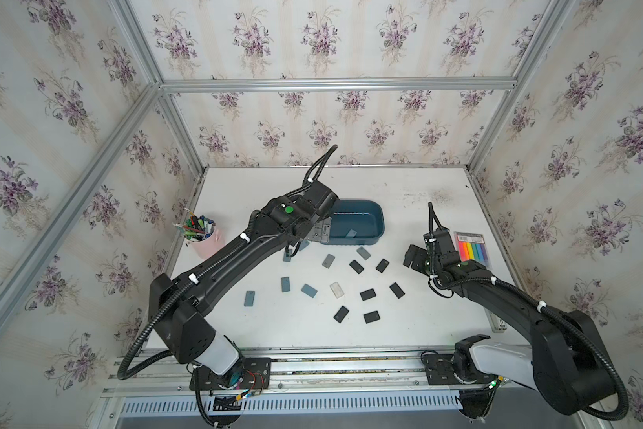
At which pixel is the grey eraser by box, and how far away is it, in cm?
(363, 253), 96.4 cm
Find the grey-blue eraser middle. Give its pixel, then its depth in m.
(309, 291), 0.881 m
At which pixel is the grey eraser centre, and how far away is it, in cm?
(329, 259), 95.0 cm
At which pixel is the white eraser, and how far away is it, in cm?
(335, 287), 88.5 cm
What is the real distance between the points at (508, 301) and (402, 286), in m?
0.395
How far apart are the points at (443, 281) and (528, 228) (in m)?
0.509
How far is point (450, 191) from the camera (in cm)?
114.6
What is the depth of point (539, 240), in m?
0.902
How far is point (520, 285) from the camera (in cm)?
93.1
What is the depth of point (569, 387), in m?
0.400
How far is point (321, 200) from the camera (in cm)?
58.4
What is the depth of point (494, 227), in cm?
109.0
